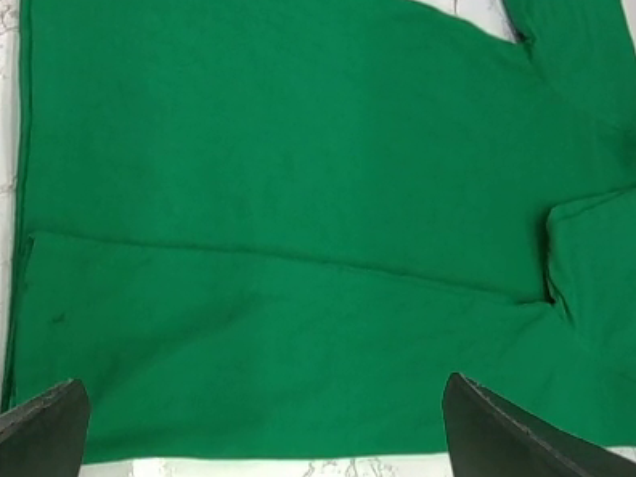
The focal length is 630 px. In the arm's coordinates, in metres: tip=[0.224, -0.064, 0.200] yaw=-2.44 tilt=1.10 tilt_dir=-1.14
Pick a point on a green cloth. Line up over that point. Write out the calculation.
Green cloth: pixel (309, 198)
Spot straight below the gripper: (87, 400)
Gap right in the image: about 0.130 m
Gap up in the image: about 0.126 m
Image right, in the arm's axes = (cos(yaw), sin(yaw)) = (cos(-2.44), sin(-2.44)) = (-0.764, -0.645)
Image up, in the arm's axes = (-sin(yaw), cos(yaw)) = (0.645, -0.764)
Move = gap right * image right + gap up * image up = 0.130 * (-0.764, -0.645) + 0.126 * (0.645, -0.764) = (-0.018, -0.180) m
New position = tip + move = (0.224, -0.064) + (-0.018, -0.180) = (0.206, -0.244) m
Distance to move = sqrt((-0.018)^2 + (-0.180)^2) = 0.181 m
Lined up to begin with (within 0.02 m)? 0.181 >= 0.02, so no
